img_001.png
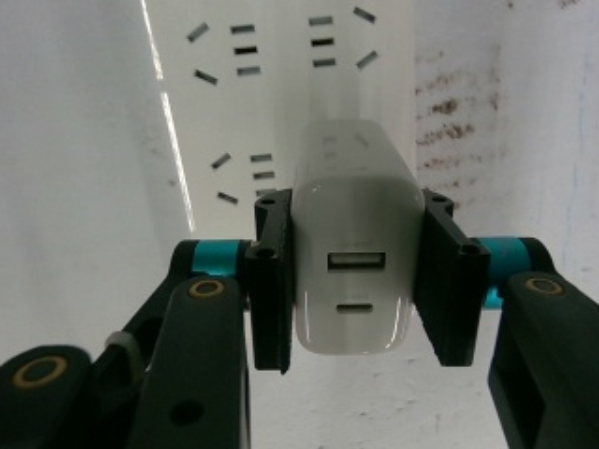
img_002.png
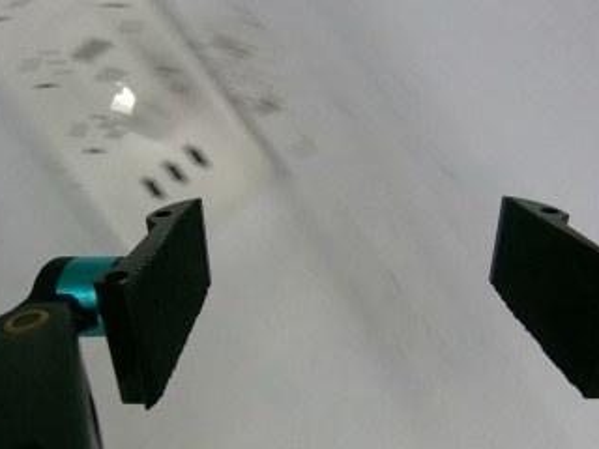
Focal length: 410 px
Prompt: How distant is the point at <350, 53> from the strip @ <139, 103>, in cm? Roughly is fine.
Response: 13

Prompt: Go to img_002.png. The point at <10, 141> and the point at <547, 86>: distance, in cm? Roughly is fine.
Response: 33

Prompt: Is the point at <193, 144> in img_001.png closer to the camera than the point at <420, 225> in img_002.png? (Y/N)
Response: Y.

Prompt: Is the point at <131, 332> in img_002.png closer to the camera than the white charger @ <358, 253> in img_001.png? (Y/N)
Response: Y.

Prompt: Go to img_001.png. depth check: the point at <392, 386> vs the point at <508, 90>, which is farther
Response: point at <392, 386>

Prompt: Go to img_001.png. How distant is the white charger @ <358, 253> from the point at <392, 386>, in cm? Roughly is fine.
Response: 15

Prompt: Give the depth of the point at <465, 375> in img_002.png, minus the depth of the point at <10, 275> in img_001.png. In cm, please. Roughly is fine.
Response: 6

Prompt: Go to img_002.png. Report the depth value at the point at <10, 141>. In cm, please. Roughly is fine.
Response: 24

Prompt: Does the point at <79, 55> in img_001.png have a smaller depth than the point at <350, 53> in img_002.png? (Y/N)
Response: Y.

